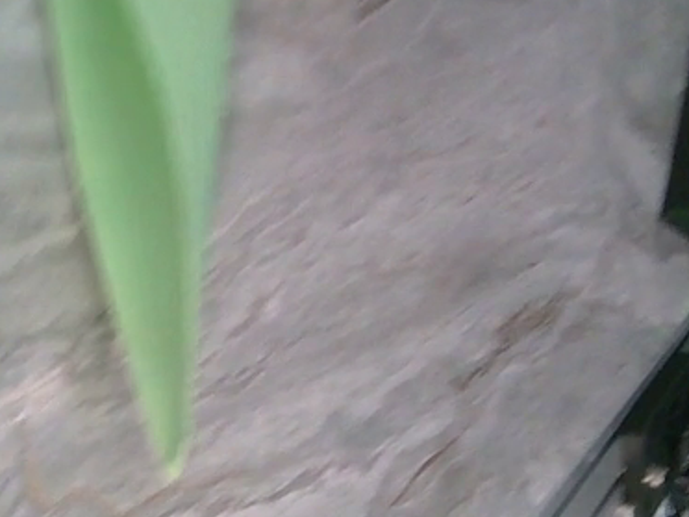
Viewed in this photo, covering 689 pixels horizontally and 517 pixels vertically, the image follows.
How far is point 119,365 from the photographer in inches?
4.95

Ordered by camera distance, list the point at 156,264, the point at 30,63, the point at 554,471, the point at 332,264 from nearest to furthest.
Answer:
1. the point at 30,63
2. the point at 156,264
3. the point at 332,264
4. the point at 554,471

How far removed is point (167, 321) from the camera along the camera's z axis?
0.434 feet

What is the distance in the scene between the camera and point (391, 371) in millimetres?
193

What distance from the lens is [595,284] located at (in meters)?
0.300

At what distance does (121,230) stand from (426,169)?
95 mm

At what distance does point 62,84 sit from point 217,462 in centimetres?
8.0

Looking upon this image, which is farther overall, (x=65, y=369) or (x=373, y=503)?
(x=373, y=503)

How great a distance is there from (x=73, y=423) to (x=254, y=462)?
48mm

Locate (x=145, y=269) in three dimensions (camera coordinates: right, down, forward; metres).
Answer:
(-0.035, 0.002, 0.128)

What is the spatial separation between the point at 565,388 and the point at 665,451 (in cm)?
12.6

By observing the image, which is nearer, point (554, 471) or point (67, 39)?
point (67, 39)

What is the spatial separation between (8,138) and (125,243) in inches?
1.05

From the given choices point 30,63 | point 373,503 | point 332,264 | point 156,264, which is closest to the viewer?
point 30,63

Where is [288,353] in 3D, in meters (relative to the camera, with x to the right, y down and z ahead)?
(-0.013, 0.021, 0.160)

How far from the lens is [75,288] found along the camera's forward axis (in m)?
0.117

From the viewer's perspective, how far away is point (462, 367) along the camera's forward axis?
0.223 m

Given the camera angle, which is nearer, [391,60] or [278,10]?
[278,10]

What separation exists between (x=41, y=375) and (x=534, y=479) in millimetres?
214

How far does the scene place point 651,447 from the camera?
36.4 centimetres

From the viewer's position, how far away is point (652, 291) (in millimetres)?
361

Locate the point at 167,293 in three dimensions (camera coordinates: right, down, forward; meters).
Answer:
(-0.033, 0.006, 0.132)

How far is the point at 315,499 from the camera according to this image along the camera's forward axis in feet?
0.573
